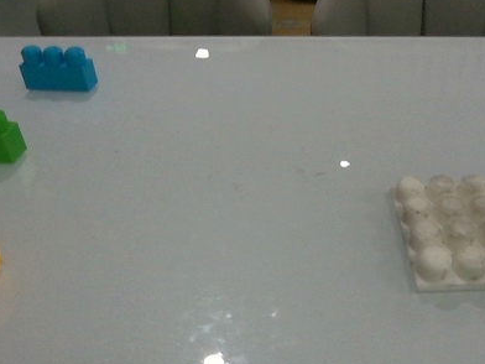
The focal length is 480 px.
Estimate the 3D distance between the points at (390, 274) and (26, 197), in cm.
41.8
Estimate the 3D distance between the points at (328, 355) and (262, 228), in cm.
15.1
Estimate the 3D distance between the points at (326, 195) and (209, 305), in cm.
18.0
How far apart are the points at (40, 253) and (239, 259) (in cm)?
20.6
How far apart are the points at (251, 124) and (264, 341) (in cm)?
34.8
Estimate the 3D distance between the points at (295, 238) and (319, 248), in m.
0.027
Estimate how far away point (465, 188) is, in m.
0.474
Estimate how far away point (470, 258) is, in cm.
39.4
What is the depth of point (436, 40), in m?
1.021
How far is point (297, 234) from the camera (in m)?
0.481
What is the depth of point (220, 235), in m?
0.461
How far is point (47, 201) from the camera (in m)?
0.505
